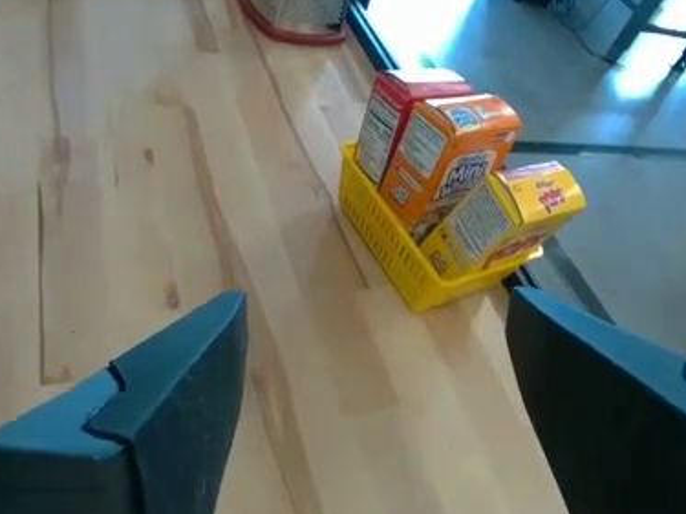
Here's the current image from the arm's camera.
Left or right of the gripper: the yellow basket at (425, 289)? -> Right.
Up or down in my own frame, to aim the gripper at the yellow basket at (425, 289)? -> Down.
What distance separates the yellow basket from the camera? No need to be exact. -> ~44 centimetres.
